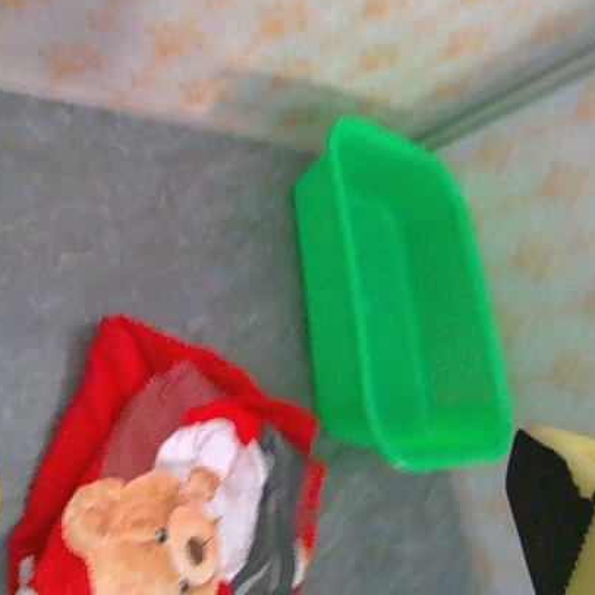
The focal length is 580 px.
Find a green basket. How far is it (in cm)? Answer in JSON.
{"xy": [411, 378], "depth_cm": 71.8}
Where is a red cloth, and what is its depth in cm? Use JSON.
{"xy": [129, 352], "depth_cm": 43.9}
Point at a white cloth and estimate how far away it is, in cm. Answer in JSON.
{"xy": [208, 444], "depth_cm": 44.6}
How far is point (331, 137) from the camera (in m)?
0.611
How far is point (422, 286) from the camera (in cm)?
76.5
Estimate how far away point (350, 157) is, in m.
0.686
